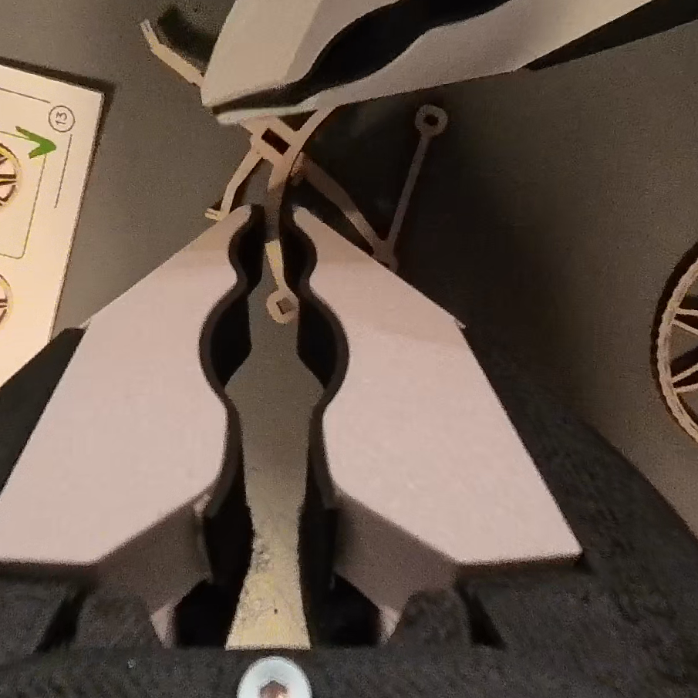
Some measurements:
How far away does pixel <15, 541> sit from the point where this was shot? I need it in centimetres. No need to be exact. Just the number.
7
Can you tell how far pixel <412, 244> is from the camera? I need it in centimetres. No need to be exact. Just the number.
16
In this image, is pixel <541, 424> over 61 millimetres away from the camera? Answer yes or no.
Yes
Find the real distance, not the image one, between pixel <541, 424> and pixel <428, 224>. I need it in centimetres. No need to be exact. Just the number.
9
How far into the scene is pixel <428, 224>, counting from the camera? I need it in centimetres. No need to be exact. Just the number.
16
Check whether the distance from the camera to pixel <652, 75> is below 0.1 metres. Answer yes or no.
No
